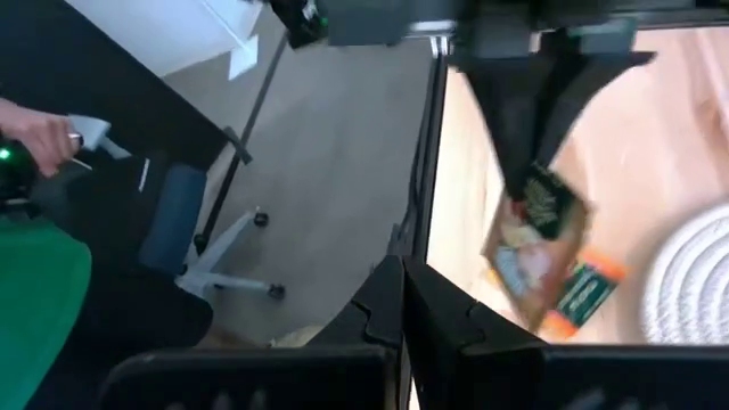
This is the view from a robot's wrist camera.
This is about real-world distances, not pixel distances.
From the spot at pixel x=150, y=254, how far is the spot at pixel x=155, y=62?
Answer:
~2475mm
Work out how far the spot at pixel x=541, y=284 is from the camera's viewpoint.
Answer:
~169mm
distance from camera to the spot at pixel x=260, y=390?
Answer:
~35mm
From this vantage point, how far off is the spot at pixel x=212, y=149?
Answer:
~2035mm
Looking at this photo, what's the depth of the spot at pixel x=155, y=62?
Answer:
~2912mm
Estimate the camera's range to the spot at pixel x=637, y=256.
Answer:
~259mm
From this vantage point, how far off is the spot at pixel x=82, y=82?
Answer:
~1488mm
